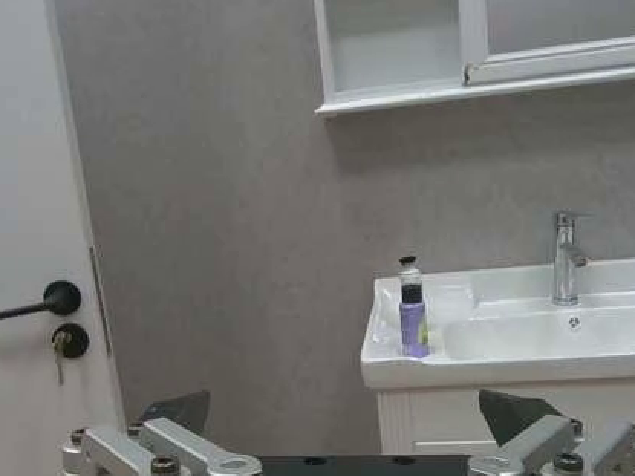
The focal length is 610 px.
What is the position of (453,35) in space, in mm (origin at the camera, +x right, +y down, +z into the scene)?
(281, -416, 1262)

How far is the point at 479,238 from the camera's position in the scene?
1311 millimetres

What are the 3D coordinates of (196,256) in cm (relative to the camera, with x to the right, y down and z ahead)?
(-28.3, 4.4, 141.4)

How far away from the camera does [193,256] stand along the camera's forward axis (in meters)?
1.42

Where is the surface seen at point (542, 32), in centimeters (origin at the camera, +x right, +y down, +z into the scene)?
(42.9, -39.0, 116.4)

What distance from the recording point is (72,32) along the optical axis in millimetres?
1375

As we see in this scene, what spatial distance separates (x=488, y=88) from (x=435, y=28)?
0.667ft

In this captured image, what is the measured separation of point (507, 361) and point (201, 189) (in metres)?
0.81

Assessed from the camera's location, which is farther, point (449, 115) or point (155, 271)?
point (155, 271)

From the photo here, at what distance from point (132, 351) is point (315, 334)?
46.6 cm

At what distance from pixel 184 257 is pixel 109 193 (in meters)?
0.23

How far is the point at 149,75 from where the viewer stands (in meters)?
1.37

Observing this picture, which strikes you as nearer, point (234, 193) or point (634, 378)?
point (634, 378)

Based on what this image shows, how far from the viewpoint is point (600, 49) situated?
1117mm

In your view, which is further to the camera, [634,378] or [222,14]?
[222,14]

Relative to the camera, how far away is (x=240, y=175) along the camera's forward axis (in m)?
1.37

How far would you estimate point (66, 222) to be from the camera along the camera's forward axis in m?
0.84

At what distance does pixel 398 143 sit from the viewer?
1305 millimetres

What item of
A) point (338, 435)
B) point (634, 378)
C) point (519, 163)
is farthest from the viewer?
point (338, 435)

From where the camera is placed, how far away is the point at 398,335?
1083 mm

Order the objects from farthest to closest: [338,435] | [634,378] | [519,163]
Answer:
1. [338,435]
2. [519,163]
3. [634,378]

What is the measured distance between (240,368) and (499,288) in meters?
0.63

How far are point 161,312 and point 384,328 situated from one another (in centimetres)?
60.4
